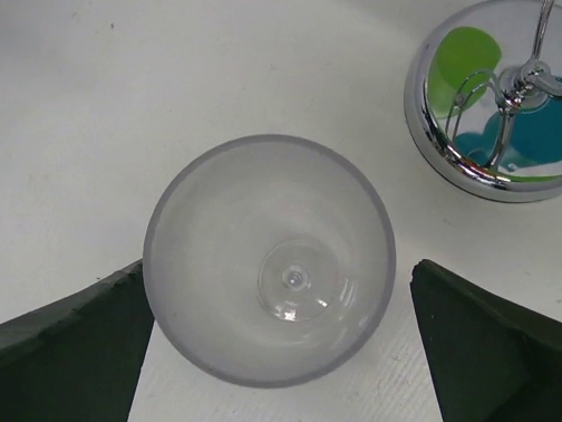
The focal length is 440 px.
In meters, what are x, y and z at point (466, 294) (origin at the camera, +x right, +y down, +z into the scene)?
(0.047, 0.021, 0.108)

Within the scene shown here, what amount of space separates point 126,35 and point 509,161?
29.9 cm

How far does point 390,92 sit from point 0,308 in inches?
12.68

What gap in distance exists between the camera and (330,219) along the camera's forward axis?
9.7cm

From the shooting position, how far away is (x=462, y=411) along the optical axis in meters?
0.106

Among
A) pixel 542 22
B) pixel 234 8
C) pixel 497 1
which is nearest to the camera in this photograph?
pixel 542 22

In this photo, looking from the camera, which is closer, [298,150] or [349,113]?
[298,150]

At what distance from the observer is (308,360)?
8.8 cm

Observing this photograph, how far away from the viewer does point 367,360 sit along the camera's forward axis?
282 mm

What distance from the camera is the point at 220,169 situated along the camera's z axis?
98 millimetres

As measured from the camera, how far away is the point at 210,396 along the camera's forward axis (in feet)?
0.937

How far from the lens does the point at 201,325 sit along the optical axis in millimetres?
93

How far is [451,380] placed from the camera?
0.374 ft

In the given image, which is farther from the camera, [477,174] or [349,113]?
[349,113]

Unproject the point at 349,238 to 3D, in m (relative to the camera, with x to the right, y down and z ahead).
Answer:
(0.015, 0.006, 0.095)

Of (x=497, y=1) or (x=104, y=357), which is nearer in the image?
(x=104, y=357)

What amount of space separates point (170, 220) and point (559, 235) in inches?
11.24

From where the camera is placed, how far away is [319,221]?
3.84 inches

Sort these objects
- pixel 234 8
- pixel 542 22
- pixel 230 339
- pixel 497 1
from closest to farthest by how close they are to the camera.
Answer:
1. pixel 230 339
2. pixel 542 22
3. pixel 497 1
4. pixel 234 8

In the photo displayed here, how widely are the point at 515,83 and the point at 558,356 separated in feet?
0.864

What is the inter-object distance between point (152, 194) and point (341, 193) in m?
0.246

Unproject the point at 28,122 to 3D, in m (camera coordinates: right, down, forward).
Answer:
(-0.195, -0.068, 0.338)

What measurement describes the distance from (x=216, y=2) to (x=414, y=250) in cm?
24.3
